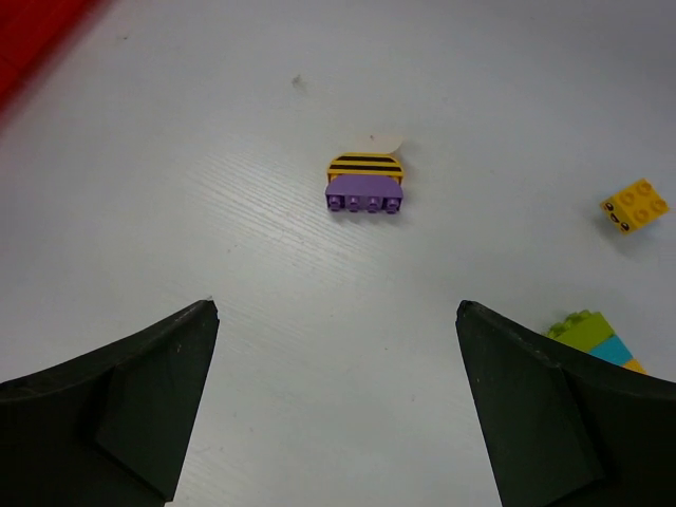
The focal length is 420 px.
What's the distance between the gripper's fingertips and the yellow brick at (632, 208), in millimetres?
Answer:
The fingertips are 285 millimetres from the yellow brick at (632, 208).
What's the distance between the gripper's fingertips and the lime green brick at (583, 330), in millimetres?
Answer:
The fingertips are 235 millimetres from the lime green brick at (583, 330).
